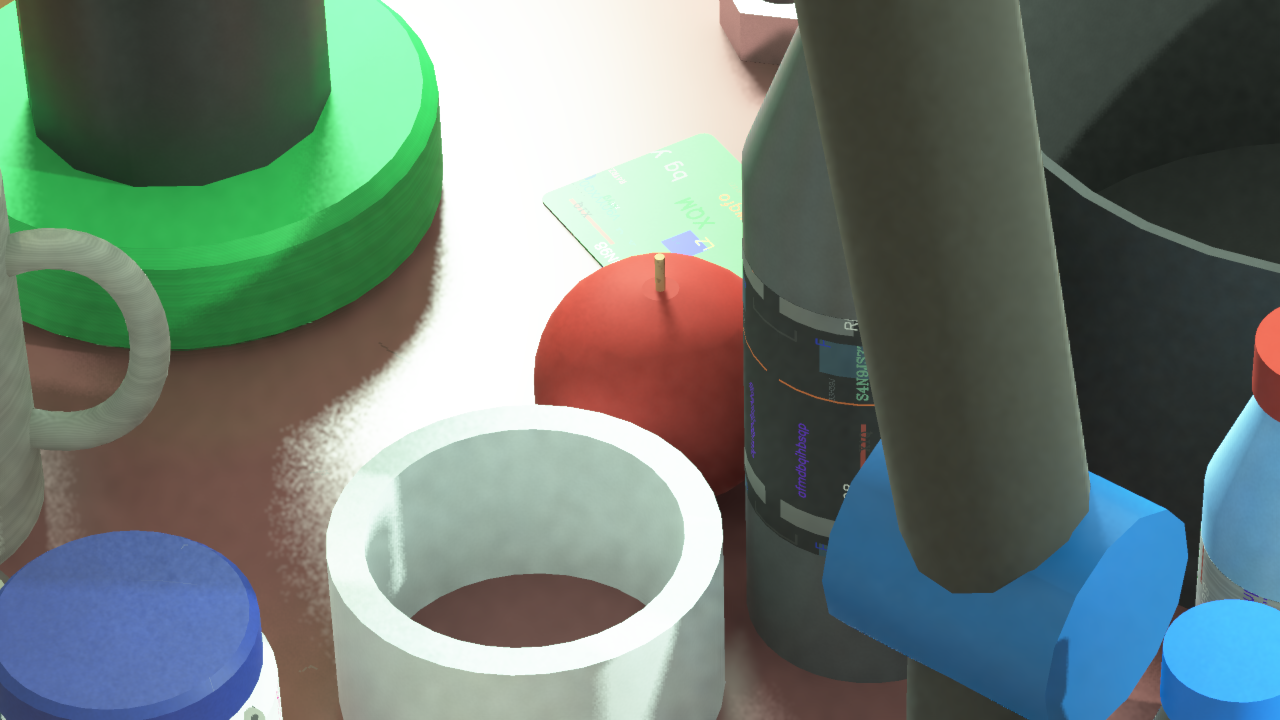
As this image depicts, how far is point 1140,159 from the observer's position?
1.32 meters

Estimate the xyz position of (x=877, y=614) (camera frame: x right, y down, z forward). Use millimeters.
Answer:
(51, 54, 1043)

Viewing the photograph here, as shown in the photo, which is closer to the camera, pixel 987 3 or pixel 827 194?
pixel 987 3

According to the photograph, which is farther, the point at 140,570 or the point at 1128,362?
the point at 1128,362

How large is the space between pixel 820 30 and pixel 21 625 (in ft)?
0.79

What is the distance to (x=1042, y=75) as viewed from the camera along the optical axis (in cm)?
127.1

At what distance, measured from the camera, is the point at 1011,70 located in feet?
3.00

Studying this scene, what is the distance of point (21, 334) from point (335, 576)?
0.380 feet

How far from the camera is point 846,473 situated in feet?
3.73

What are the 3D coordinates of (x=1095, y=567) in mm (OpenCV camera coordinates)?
(95, 43, 1014)

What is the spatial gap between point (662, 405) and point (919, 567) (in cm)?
17.3

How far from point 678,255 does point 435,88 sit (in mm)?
122

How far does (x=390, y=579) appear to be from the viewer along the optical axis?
1.19 meters

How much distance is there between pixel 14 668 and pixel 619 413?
21.9 centimetres

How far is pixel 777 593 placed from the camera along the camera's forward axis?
3.860ft

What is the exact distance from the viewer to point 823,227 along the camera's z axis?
3.586 ft

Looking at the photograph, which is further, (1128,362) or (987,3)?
(1128,362)

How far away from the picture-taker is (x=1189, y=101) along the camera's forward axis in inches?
51.77

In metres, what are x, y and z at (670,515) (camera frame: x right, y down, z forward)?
(0.007, 0.037, 1.171)

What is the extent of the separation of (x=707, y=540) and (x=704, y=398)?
53 mm

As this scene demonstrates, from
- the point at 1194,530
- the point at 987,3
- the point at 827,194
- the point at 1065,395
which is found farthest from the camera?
the point at 1194,530

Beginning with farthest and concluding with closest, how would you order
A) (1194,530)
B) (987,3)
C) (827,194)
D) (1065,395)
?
(1194,530), (827,194), (1065,395), (987,3)

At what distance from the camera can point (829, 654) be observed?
1.18 m
